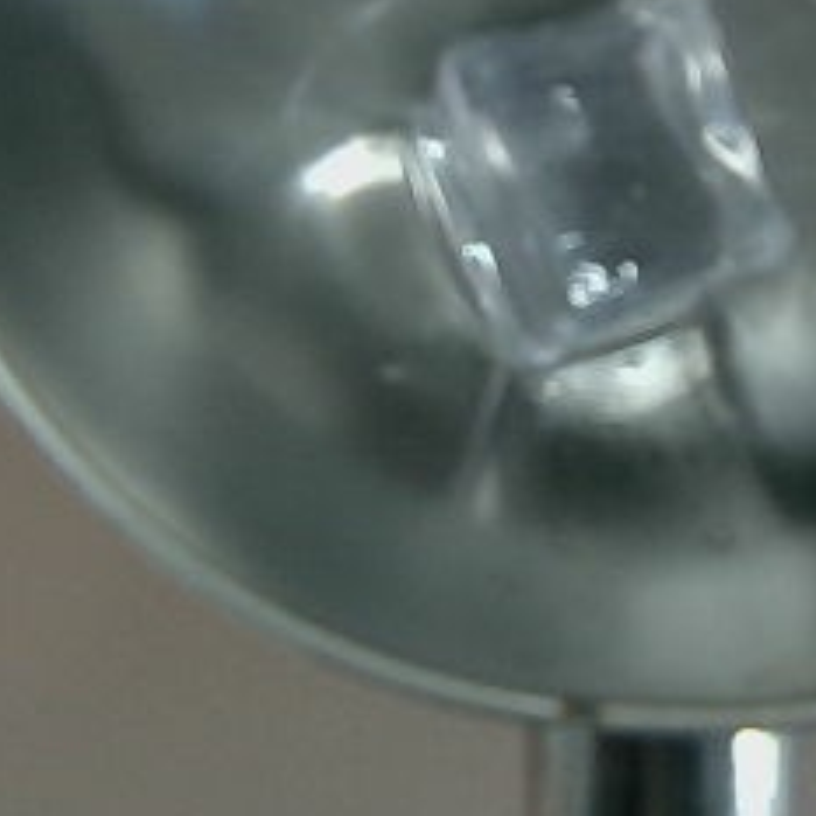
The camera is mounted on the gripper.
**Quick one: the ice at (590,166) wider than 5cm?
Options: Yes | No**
No

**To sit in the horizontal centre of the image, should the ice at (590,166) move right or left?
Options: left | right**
left

